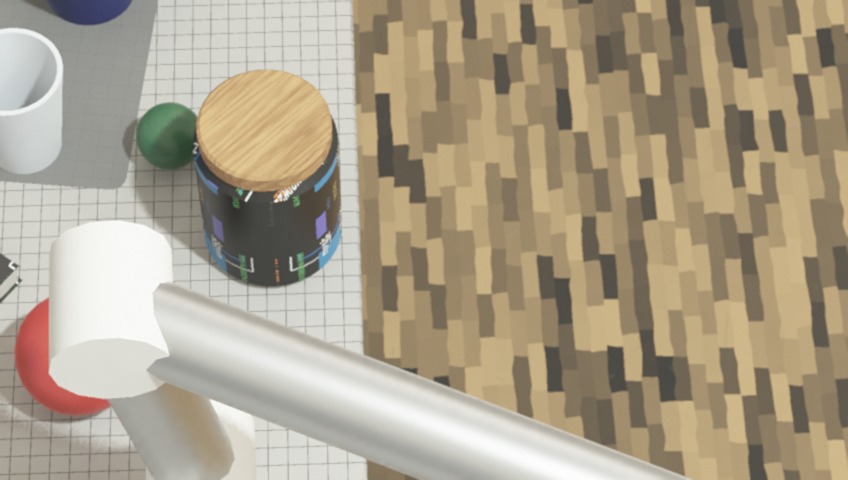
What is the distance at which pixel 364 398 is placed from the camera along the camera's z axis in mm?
1250

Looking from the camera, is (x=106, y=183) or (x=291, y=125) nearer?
(x=291, y=125)

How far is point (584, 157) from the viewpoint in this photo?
8.708ft

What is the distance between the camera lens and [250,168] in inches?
59.58

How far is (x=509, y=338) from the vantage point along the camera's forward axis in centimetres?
254.3

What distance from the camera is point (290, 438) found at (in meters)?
1.558

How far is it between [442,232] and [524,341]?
148 mm

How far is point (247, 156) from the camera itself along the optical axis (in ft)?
4.980

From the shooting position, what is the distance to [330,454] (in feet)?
5.093

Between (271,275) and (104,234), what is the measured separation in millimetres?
333

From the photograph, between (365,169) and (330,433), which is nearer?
(330,433)

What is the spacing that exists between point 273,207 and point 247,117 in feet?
0.181

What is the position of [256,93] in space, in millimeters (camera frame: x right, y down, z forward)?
(-99, -86, 1541)

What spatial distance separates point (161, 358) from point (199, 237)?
378mm

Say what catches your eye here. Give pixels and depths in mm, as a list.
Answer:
- ball [167,135]: 1625 mm

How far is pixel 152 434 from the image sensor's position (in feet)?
4.418

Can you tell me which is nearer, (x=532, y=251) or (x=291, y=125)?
(x=291, y=125)

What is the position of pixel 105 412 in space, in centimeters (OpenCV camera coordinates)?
(-19.1, 10.4, 156.7)
